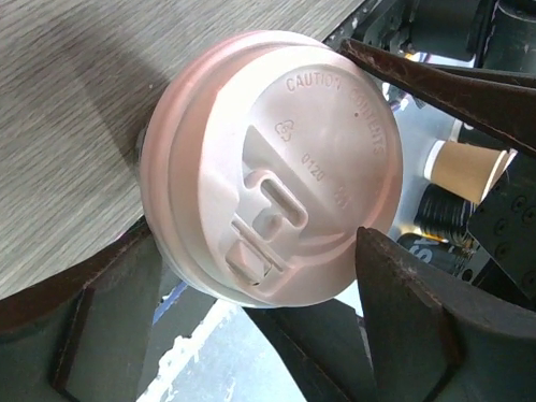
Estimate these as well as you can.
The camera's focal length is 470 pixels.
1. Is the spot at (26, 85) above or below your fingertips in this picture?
above
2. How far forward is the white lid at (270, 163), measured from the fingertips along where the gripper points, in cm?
0.7 cm
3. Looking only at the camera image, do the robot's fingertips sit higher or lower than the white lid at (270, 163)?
lower
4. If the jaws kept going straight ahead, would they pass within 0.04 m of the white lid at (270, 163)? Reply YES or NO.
YES
